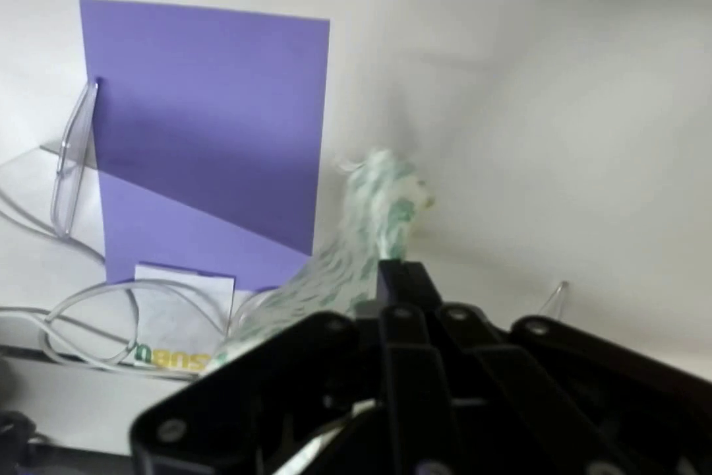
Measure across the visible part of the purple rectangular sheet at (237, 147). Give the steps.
Actual size ~ 25.7 cm
Endpoints: (95, 140), (319, 151)
Size in pixels = sqrt((319 - 95)**2 + (151 - 140)**2) = 224 px
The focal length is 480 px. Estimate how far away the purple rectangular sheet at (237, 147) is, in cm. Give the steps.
Depth = focal length * actual size / size in pixels = 480 * 25.7 / 224 = 55.1 cm
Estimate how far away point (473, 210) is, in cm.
58.1
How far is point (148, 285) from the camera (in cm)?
61.7
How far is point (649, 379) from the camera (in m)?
0.101
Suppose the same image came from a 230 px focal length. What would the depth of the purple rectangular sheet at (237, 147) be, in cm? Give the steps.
Depth = focal length * actual size / size in pixels = 230 * 25.7 / 224 = 26.4 cm
